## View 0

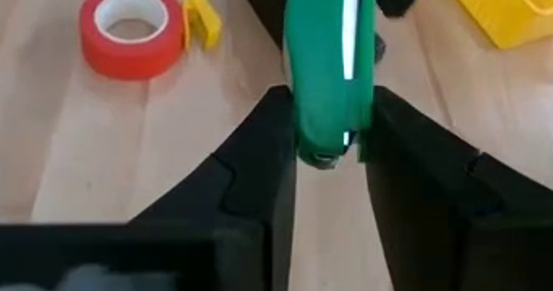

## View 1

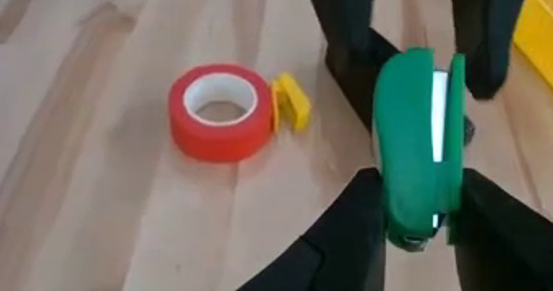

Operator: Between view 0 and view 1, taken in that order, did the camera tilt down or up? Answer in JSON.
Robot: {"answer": "up"}
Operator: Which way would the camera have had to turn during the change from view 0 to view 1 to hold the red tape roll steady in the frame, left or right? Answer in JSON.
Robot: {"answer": "right"}
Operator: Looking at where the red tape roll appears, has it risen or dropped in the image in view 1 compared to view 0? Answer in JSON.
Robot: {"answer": "dropped"}
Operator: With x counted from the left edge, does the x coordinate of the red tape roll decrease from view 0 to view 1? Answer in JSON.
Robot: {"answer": "no"}
